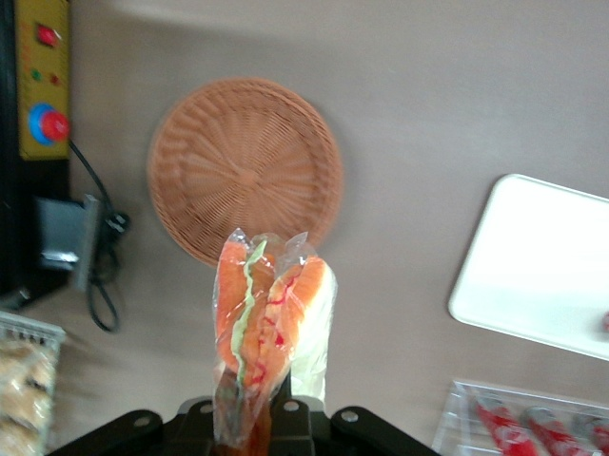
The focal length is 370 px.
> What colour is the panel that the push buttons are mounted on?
The button panel is yellow.
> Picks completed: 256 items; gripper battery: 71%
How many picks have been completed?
256 items
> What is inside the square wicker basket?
The wicker basket is round, not square, and it looks empty.
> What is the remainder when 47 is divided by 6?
The remainder is 5
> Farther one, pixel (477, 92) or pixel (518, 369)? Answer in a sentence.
The farther one is pixel (518, 369).
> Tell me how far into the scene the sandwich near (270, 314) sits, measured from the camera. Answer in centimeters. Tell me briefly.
15.5cm or so.
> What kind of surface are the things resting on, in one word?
Table
